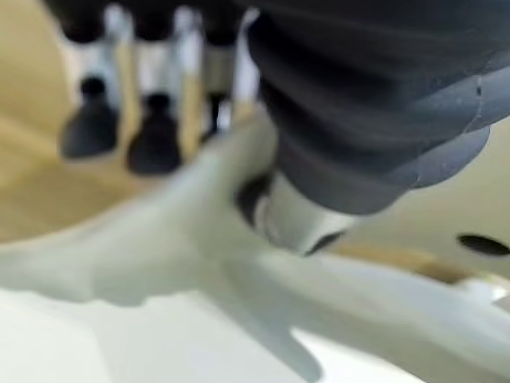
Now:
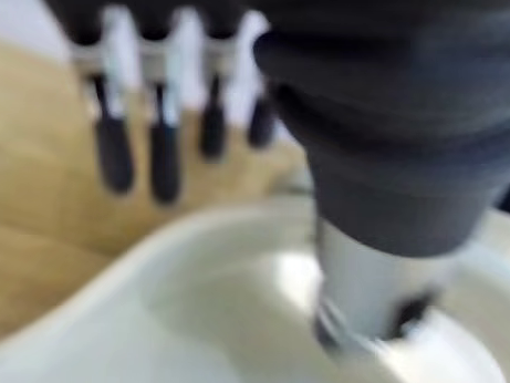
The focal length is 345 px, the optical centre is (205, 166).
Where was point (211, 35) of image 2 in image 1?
on the gripper
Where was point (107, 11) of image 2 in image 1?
on the gripper
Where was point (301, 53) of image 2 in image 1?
on the gripper
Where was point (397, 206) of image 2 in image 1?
on the gripper
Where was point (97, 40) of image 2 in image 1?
on the gripper
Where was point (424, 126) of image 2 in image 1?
on the gripper
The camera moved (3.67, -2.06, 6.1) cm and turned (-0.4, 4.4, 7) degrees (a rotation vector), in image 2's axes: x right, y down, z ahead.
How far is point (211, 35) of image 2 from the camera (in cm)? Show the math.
Same point in image 1: it moves with the camera, so can't triangulate
Depth by eye ~ 11.5 cm
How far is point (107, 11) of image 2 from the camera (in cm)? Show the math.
Same point in image 1: it moves with the camera, so can't triangulate
Depth by eye ~ 9.9 cm
